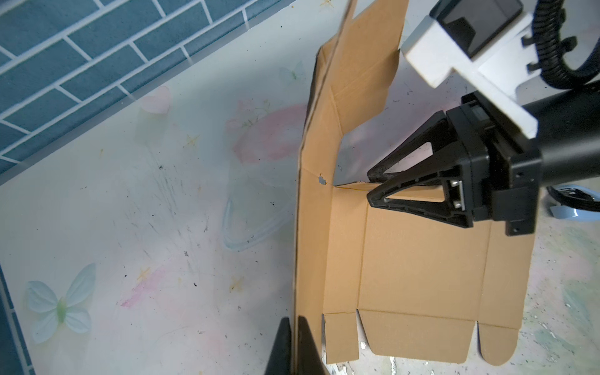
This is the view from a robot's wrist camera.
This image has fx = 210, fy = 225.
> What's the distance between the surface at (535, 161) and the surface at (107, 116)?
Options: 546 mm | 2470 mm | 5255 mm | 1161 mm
546 mm
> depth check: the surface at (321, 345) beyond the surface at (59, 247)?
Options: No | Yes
No
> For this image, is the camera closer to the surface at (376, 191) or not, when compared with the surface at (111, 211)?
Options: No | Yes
Yes
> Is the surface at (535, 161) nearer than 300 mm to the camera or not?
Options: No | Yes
Yes
